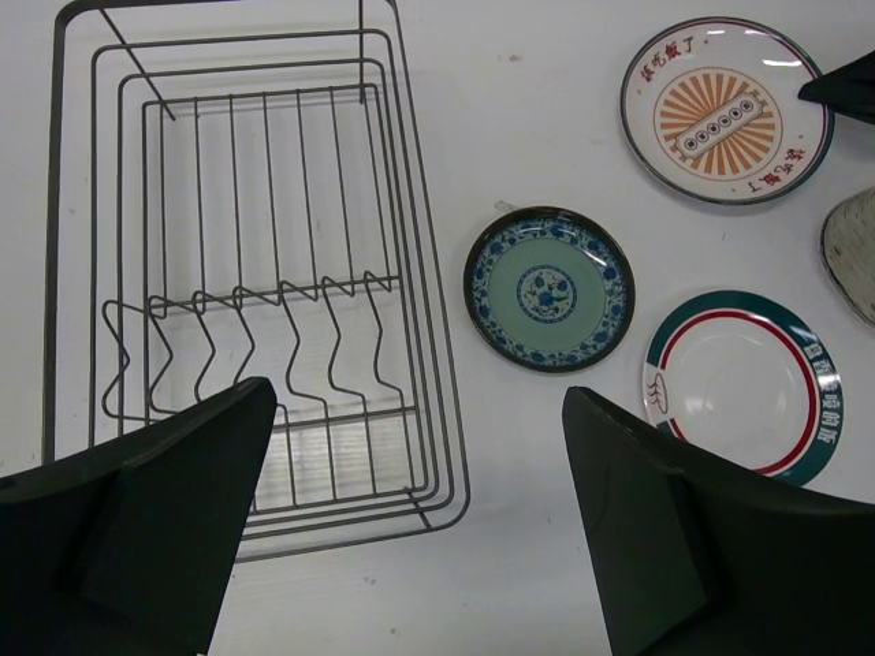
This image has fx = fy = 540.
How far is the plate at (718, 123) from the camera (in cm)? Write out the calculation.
Real span ≈ 19.8 cm
Opposite edges: (621, 111), (830, 111)
Span in the image = 830 - 621 = 209 px
Distance = focal length * real span / span in the image = 540 * 19.8 / 209 = 51.2 cm
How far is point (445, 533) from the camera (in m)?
0.424
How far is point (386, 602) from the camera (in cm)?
41.0
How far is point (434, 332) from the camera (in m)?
0.463
